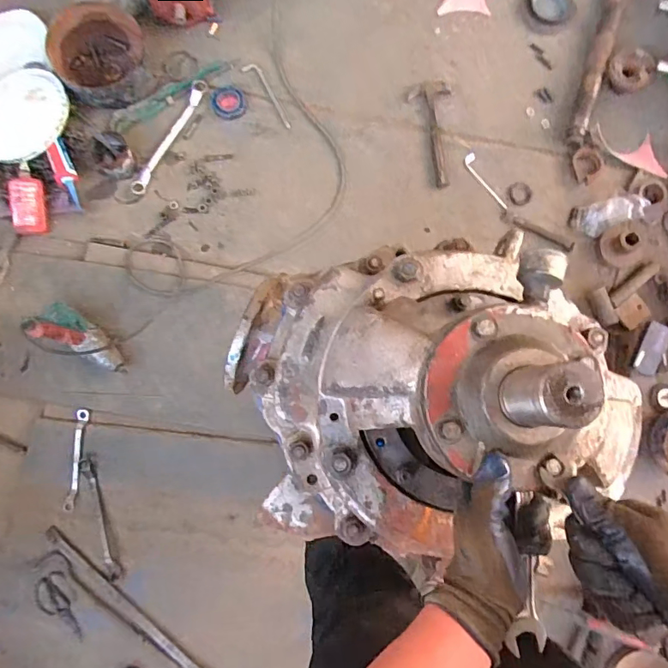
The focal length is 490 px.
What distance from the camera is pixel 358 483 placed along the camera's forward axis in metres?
0.526

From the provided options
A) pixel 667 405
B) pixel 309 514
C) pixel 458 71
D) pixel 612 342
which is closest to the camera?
pixel 309 514

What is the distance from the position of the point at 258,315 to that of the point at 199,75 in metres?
1.091

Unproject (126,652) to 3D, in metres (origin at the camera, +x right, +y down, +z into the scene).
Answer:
(-0.512, 0.789, 1.195)

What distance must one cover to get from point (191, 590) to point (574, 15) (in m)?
1.946

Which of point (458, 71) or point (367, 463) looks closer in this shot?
point (367, 463)

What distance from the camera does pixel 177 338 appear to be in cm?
134.9

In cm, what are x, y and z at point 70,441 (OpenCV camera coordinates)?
(-68.2, 28.1, 129.2)

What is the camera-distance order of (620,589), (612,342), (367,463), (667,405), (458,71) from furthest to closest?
(458,71) > (612,342) > (667,405) > (367,463) > (620,589)

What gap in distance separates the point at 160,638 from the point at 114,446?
19.50 inches

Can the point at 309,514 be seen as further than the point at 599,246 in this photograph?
No

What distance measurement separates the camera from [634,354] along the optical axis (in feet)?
4.004

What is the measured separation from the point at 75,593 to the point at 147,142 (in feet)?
4.036

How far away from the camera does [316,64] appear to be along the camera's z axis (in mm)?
1482

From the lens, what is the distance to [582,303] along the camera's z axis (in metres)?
1.346

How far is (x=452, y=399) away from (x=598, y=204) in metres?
1.217

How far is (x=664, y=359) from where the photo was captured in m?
1.210

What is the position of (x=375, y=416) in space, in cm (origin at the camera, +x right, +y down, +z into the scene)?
(4.1, 8.1, 47.1)

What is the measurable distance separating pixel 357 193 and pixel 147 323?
68.9 centimetres

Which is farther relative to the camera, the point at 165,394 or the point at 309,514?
the point at 165,394

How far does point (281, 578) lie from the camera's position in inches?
49.46

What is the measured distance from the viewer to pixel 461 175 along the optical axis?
1.413 m

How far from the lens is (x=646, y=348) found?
47.99 inches
